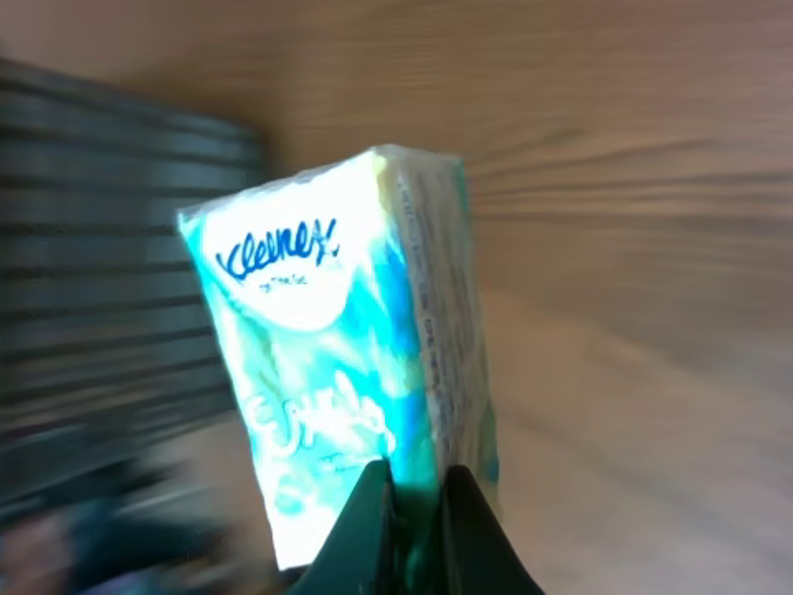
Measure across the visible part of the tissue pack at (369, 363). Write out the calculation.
Real size: about 5.6 cm
Edges: (312, 170), (416, 521)
Size in pixels = sqrt((416 - 312)^2 + (521 - 170)^2) = 366 px
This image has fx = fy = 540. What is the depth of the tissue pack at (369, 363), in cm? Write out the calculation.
Distance = focal length * real size / size in pixels = 540 * 5.6 / 366 = 8.3 cm
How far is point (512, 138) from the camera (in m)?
0.363
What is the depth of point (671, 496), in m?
0.298
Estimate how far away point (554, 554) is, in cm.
35.2
